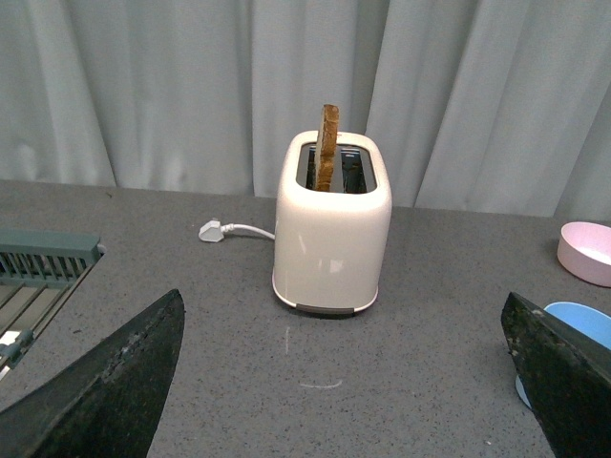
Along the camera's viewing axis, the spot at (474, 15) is 21in out.
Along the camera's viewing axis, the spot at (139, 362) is 3in out.
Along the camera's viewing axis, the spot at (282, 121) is 26in out.
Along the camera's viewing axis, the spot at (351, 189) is 21in out.
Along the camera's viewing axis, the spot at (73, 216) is 26in out.
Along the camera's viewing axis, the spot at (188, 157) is 28in out.
